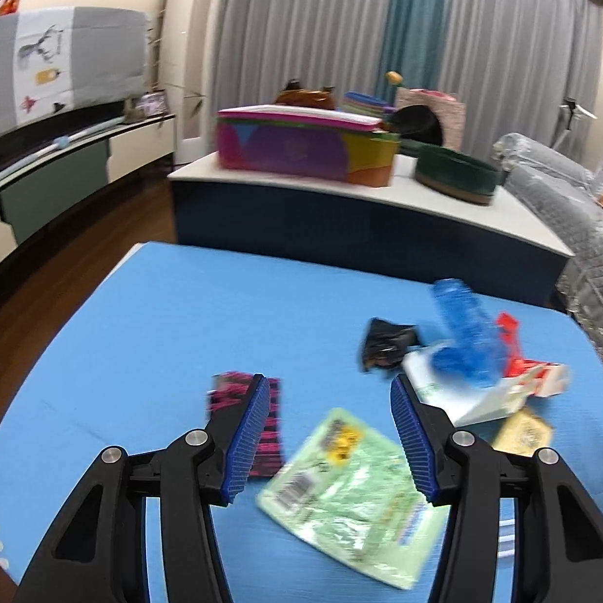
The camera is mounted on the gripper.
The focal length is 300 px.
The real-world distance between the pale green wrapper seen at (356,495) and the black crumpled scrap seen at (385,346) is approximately 13.7 cm.
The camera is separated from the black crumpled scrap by 27.1 cm.
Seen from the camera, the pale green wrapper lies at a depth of 17.7 cm.
